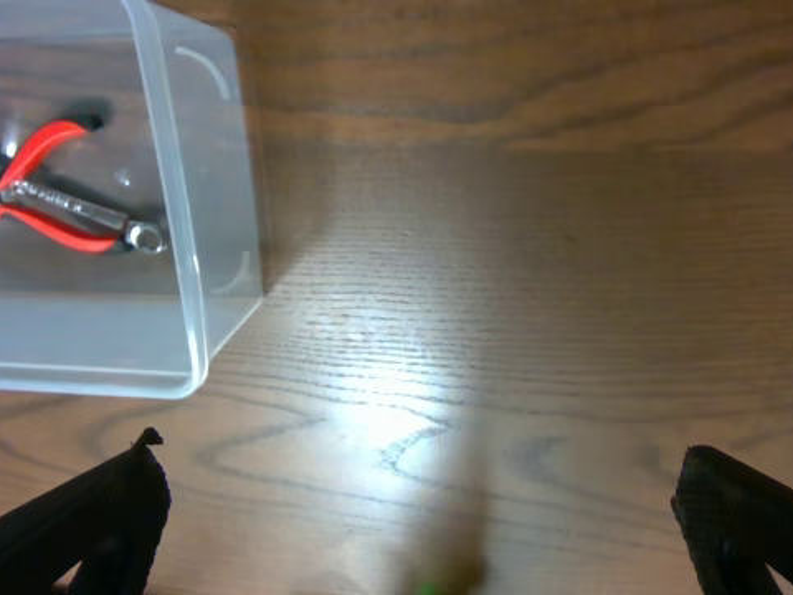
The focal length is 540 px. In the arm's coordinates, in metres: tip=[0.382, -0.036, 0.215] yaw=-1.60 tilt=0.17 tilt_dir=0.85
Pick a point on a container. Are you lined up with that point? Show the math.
Container: pixel (48, 319)
Going straight down, the gripper lands at: (471, 233)
Offset right in the image ≈ -0.273 m
Offset up in the image ≈ -0.065 m
Image right, in the arm's axes = (cos(yaw), sin(yaw)) = (cos(-1.60), sin(-1.60)) = (-0.029, -1.000)
Image up, in the arm's axes = (-sin(yaw), cos(yaw)) = (1.000, -0.029)
Move = offset right × image right + offset up × image up = -0.273 × (-0.029, -1.000) + (-0.065) × (1.000, -0.029) = (-0.057, 0.275) m
Target = tip + move = (0.382, -0.036) + (-0.057, 0.275) = (0.325, 0.239) m
Distance to move = √((-0.057)² + 0.275²) = 0.281 m
Lined up (within 0.02 m)? 0.281 ≥ 0.02, so no
